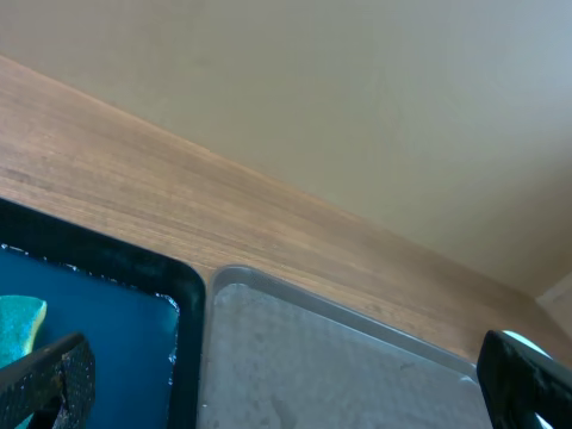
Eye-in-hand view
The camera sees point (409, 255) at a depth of 28.8 inches.
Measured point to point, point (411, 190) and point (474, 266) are 12.2 inches apart.
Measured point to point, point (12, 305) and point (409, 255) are 25.4 inches apart.
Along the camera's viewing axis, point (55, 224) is 10.7 inches out.
